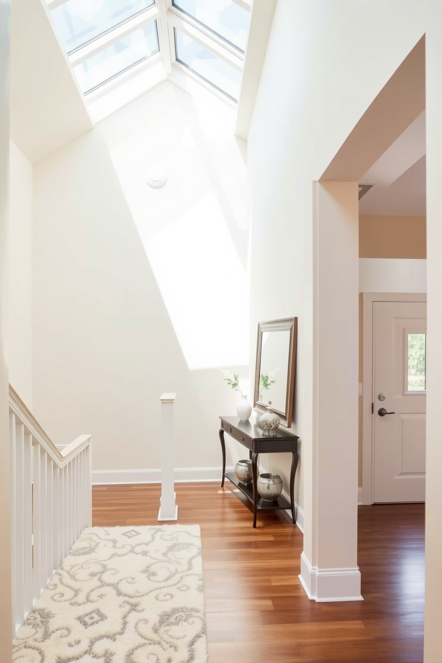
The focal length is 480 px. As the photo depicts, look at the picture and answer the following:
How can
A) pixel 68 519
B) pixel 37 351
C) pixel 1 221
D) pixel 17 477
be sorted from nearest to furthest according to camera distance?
pixel 1 221
pixel 17 477
pixel 68 519
pixel 37 351

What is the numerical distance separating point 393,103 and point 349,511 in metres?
2.13

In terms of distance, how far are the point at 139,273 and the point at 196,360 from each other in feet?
3.97

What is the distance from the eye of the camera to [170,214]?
560 cm

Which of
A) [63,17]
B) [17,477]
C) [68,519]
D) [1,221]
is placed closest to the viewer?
[1,221]

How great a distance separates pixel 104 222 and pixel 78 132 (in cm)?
105

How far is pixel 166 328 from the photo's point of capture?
5543 millimetres

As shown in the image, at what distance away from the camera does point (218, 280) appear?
5.62 m

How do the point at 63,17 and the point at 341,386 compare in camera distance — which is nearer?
the point at 341,386

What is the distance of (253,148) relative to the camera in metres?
5.29

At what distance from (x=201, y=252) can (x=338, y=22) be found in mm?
3444

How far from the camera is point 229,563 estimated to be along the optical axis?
3.20 meters

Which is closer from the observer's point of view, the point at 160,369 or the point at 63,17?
the point at 63,17

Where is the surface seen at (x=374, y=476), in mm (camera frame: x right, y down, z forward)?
(1419, 1340, 4434)

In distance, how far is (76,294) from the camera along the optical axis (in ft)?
17.9

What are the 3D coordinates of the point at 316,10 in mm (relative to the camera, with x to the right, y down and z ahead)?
(544, -1830, 2723)

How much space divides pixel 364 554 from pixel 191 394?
2696mm

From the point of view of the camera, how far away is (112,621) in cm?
245

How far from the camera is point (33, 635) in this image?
232 centimetres

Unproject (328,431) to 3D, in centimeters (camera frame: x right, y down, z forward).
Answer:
(62, 58, 276)

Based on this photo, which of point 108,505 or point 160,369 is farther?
point 160,369

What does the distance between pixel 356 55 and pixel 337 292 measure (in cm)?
120

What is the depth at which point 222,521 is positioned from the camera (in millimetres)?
4031
